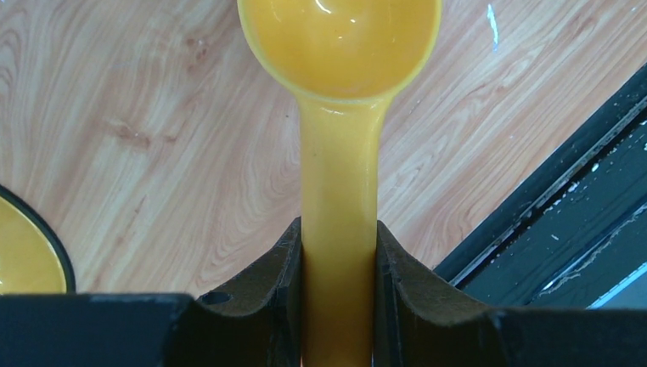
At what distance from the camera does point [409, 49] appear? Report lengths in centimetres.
10.2 cm, roughly.
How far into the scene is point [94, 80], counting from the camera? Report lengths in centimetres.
It's about 28.4 cm away.
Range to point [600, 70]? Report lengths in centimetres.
Its depth is about 26.6 cm.
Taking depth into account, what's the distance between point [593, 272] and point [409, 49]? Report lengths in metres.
I'd say 0.354 m.
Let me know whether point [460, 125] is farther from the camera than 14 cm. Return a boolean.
True
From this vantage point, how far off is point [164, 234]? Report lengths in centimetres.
33.9 cm.
